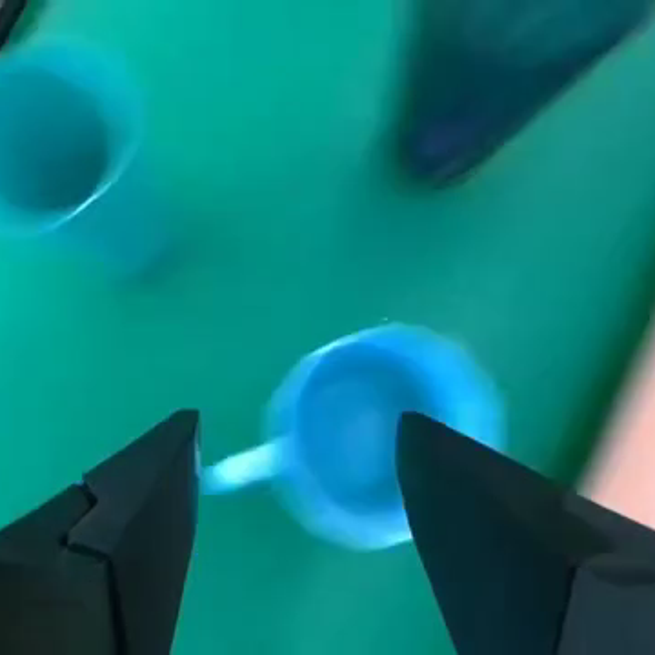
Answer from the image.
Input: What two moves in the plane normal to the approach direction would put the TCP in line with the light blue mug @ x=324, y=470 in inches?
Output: 0.9 in right, then 3.6 in down.
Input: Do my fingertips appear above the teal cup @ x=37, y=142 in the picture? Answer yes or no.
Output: No.
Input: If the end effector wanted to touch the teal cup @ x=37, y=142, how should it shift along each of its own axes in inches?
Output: 4.2 in left, then 1.8 in up, then 7.3 in forward.
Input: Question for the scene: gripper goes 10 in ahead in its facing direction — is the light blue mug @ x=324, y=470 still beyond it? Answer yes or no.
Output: No.
